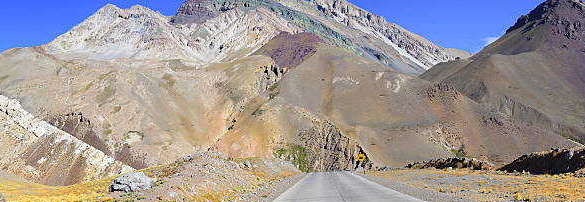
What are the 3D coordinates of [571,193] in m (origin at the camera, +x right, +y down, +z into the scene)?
(13.89, 4.66, 21.29)

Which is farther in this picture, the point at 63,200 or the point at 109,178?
the point at 109,178

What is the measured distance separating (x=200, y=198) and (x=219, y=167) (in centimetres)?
1247

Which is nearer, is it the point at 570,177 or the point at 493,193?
the point at 493,193

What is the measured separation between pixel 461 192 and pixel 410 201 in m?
7.55

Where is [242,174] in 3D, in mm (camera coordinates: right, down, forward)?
(-4446, 6600, 37710)

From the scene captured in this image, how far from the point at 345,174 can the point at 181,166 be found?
3442 centimetres

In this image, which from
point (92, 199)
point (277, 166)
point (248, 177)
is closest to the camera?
point (92, 199)

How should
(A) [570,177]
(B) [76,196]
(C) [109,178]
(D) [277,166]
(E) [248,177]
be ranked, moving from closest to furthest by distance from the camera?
(B) [76,196] < (A) [570,177] < (E) [248,177] < (C) [109,178] < (D) [277,166]

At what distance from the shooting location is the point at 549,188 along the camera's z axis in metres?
24.7

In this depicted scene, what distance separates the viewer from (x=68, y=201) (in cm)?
2293

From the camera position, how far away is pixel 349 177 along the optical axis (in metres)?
52.2

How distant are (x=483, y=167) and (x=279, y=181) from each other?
25016mm

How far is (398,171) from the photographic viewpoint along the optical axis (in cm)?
6929

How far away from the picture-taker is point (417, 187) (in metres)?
31.8

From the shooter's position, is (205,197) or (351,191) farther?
(351,191)

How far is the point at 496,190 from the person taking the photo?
26255 mm

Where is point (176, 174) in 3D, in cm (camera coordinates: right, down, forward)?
(-778, 499, 2848)

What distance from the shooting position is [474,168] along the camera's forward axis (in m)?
52.5

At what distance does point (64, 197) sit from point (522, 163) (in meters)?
44.7

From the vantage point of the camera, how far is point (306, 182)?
1661 inches

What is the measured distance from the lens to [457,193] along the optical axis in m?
25.3

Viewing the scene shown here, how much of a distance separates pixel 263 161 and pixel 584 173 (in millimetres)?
37624
